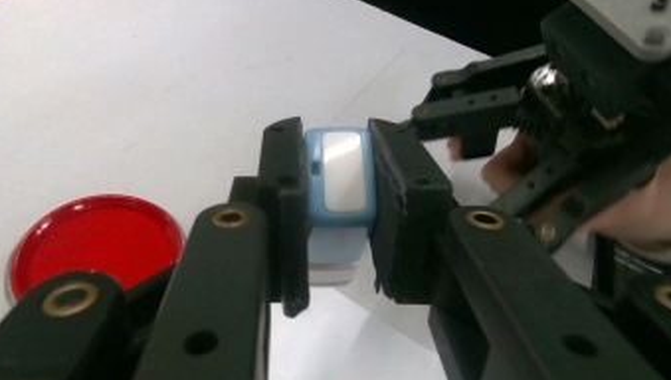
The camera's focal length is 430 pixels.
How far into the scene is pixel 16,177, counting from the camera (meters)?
0.226m from the camera.
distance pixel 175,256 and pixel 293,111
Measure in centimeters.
I'd say 15.6cm.
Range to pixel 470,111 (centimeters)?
Pixel 470,111 sits about 20.9cm away.
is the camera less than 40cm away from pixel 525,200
Yep.
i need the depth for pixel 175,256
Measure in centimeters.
20.4cm or so.
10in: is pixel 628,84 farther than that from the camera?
Nope.
